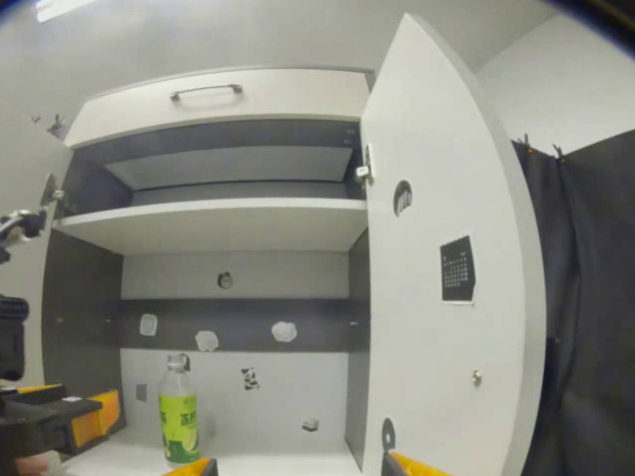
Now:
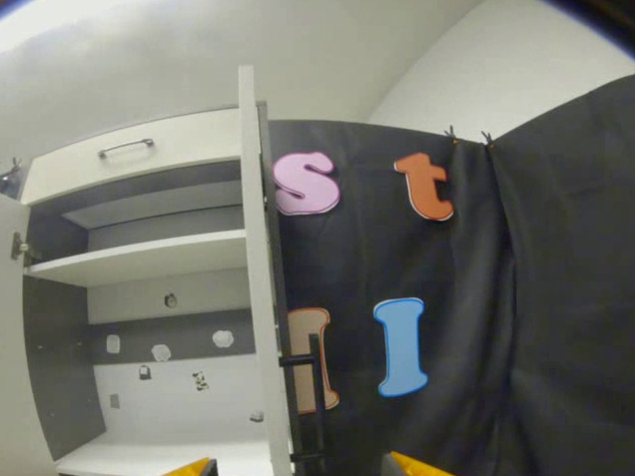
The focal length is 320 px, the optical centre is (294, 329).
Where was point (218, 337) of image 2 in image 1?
[278, 329]
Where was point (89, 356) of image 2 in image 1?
[117, 337]
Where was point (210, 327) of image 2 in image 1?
[270, 317]
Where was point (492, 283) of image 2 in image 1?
[559, 301]
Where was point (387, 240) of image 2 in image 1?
hidden
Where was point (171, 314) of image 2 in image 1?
[224, 297]
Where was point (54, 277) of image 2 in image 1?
[87, 237]
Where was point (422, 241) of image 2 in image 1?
hidden
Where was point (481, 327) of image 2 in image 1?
[545, 346]
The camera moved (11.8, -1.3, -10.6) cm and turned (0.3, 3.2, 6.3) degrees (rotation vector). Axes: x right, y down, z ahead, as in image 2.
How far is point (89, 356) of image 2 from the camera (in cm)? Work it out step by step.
Same point in image 1: (117, 337)
Lens distortion: too large to triangulate
Depth by eye ≈ 72.1 cm
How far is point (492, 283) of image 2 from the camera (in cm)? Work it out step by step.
Same point in image 1: (559, 301)
Lens distortion: too large to triangulate
Depth by eye ≈ 88.6 cm
